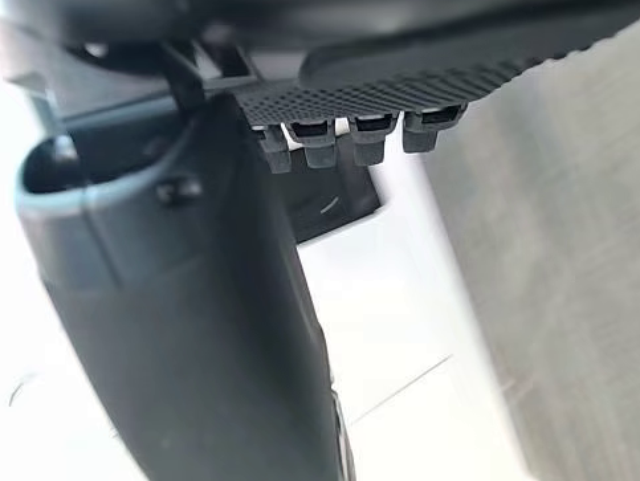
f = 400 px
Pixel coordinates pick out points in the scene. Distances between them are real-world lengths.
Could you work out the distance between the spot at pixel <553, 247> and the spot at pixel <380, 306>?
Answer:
36.0 centimeters
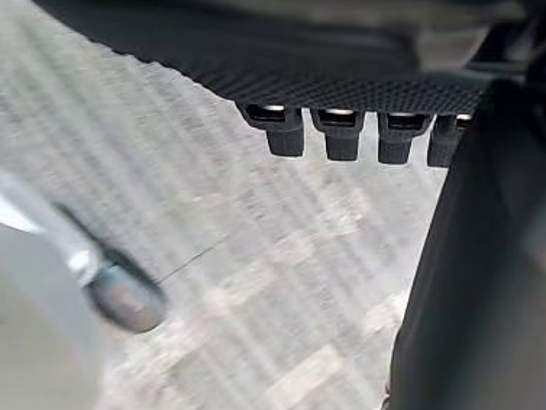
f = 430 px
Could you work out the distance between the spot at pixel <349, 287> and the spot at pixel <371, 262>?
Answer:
4.9 centimeters
